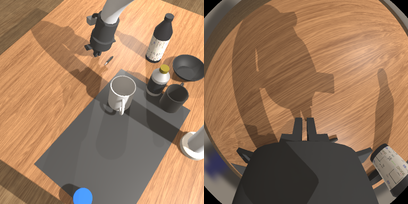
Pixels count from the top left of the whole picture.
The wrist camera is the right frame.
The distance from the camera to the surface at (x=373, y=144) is 0.131 m.
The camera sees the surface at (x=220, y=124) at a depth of 0.158 m.
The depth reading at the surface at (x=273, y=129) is 0.138 m.
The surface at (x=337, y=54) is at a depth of 0.110 m.
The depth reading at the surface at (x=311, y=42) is 0.109 m.
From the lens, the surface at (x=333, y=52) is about 0.109 m away.
